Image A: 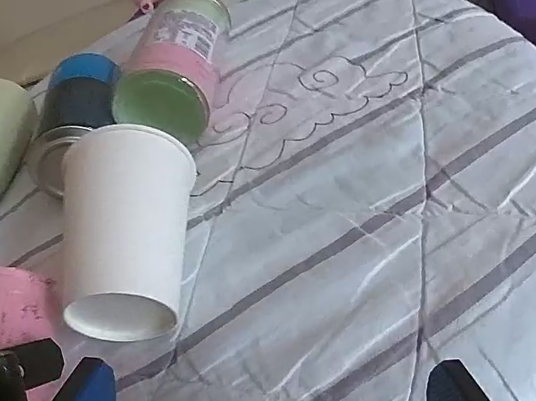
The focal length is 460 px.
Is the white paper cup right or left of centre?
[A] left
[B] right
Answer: A
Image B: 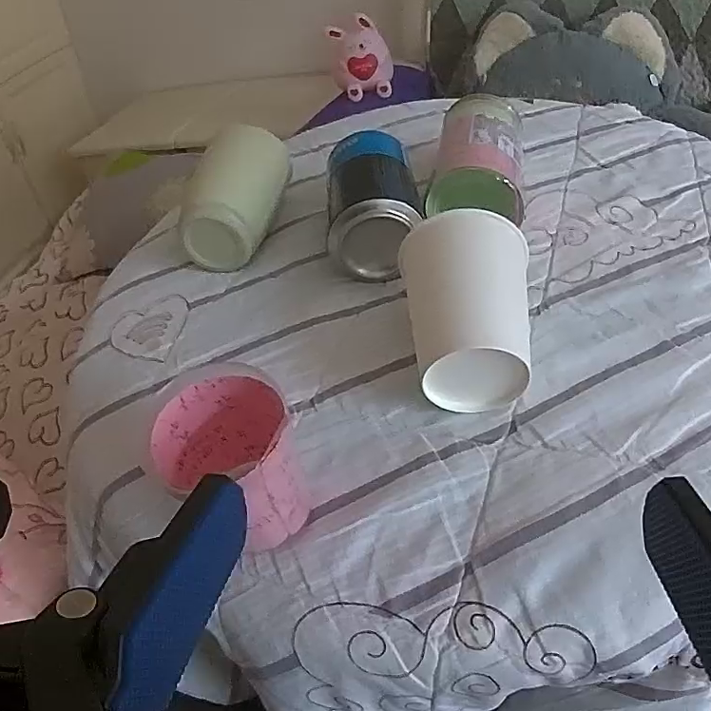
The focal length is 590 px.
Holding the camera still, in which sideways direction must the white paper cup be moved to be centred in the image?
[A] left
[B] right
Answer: A
